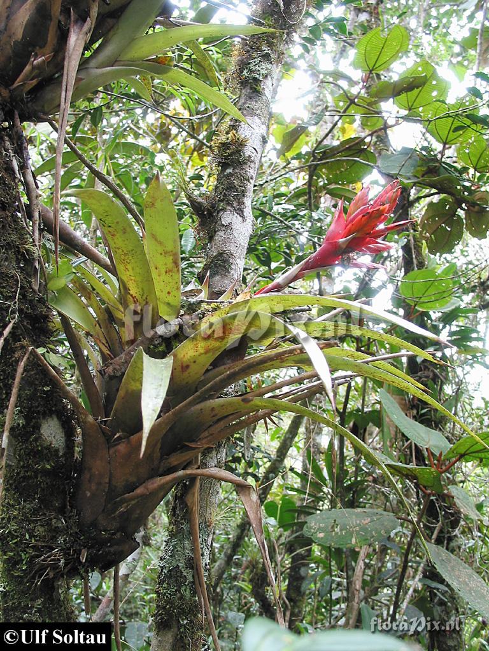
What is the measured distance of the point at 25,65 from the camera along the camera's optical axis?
697mm

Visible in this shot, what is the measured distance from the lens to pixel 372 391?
8.17 feet

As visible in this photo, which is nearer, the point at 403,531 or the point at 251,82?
the point at 251,82

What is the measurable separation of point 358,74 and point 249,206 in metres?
2.44

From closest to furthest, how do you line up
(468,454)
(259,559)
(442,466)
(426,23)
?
(468,454) → (442,466) → (259,559) → (426,23)

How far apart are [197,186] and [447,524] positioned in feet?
5.02

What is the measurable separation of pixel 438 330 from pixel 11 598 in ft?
5.41

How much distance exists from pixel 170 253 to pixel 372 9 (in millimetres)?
2487

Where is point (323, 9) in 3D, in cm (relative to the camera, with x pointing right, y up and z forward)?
(27, 109, 167)

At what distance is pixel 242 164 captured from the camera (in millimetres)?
1127

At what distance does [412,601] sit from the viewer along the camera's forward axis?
153 cm

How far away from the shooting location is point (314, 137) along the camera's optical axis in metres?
2.71

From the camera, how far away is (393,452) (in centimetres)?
174

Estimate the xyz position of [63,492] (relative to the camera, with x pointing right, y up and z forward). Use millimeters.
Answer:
(-247, -229, 662)

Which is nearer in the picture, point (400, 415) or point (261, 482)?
point (400, 415)

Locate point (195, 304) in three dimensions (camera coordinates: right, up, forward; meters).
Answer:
(-0.08, 0.03, 0.77)

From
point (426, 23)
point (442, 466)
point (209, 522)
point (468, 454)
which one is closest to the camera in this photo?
point (209, 522)

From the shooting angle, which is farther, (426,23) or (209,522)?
(426,23)

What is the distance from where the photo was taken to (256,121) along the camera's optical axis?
1200mm

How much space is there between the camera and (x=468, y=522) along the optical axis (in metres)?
1.58

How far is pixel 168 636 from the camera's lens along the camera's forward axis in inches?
30.0

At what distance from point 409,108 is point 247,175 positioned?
0.91 metres

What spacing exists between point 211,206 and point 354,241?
1.47 feet
